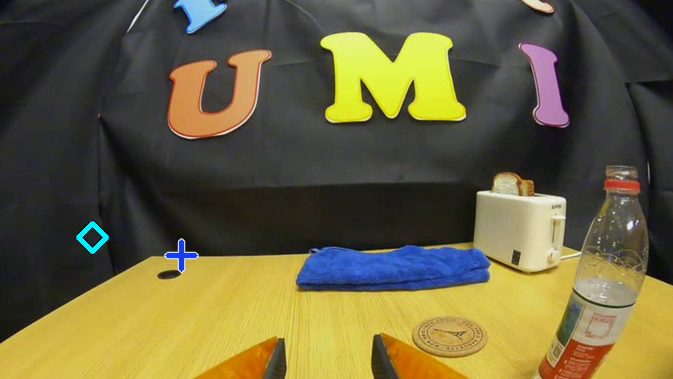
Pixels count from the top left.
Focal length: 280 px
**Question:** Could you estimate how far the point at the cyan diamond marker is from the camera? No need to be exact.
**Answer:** ~55 cm

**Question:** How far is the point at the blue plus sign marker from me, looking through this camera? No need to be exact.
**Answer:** ~65 cm

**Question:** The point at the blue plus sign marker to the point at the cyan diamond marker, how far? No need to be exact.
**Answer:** ~29 cm

